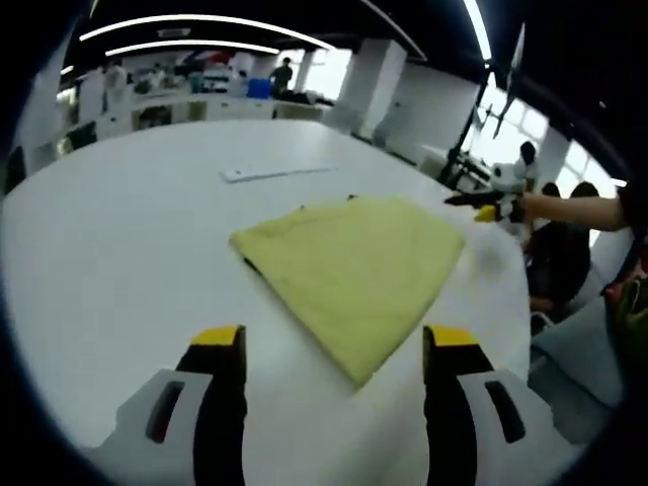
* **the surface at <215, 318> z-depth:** 158 millimeters
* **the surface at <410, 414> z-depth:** 128 millimeters
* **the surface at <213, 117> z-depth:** 1646 millimeters
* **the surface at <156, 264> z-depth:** 172 millimeters
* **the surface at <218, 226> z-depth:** 248 millimeters
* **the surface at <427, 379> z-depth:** 79 millimeters
